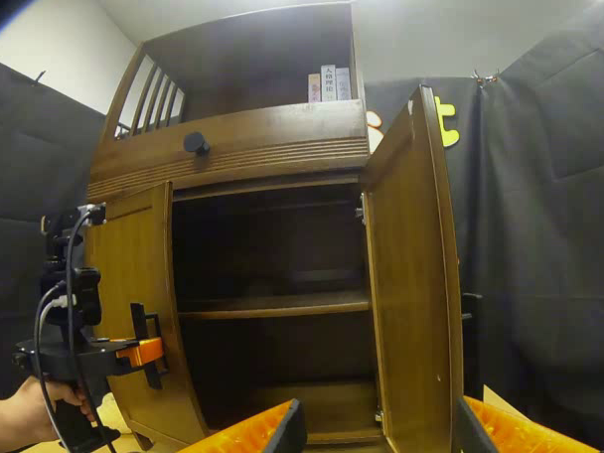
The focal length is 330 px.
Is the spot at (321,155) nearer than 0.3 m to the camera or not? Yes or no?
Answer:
No.
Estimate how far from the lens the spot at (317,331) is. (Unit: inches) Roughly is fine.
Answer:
Around 33 in.
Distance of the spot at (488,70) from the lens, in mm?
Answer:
Around 1193 mm.
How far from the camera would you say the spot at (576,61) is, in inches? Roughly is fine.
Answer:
Around 21 in.
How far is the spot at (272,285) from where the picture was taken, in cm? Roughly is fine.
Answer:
Around 82 cm.
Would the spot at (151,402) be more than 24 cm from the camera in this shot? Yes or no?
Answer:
Yes.
